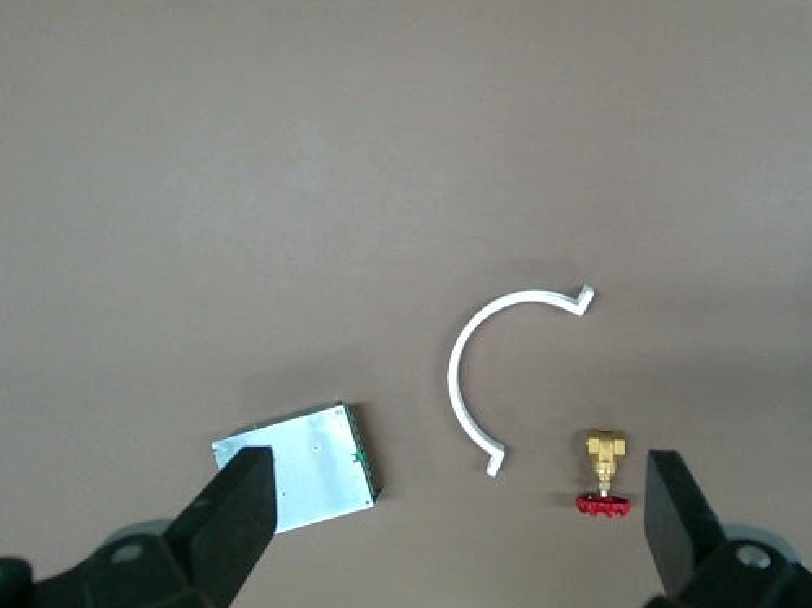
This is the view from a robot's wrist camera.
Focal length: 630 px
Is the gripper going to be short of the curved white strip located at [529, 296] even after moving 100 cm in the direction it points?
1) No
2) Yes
1)
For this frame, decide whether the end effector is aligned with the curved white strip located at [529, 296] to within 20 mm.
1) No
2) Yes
1)
